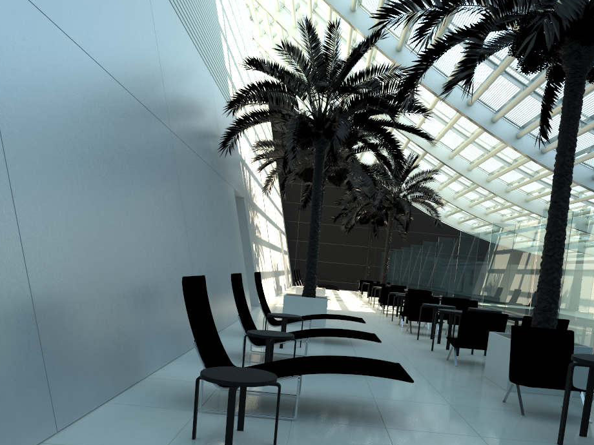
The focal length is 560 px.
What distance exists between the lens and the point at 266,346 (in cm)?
622

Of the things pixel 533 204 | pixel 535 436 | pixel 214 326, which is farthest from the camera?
pixel 533 204

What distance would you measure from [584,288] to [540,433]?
466 centimetres

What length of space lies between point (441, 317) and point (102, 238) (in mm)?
7746

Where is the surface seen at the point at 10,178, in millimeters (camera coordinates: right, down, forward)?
(-1936, -280, 3991)

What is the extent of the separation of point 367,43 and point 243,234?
282 inches

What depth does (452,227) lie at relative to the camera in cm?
3760

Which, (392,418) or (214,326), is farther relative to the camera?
(214,326)

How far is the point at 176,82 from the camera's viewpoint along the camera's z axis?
33.3 ft

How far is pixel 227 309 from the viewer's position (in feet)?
37.5

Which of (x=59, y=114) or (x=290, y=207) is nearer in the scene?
(x=59, y=114)

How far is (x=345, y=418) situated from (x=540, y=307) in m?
3.75

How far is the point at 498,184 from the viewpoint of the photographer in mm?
25066

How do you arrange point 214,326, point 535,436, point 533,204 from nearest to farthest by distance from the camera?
1. point 535,436
2. point 214,326
3. point 533,204

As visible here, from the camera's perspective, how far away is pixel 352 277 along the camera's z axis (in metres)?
37.6

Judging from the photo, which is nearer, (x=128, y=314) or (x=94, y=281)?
(x=94, y=281)

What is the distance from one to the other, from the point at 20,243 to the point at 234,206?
11.0 meters

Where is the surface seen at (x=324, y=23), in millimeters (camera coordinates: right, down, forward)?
(1044, -7270, 22914)

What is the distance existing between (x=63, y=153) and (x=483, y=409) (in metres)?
4.69

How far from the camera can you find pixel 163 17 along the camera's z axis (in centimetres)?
997

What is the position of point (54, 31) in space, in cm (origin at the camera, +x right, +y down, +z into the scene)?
(-207, -159, 530)

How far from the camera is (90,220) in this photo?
523 cm

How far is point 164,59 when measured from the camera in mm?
9562
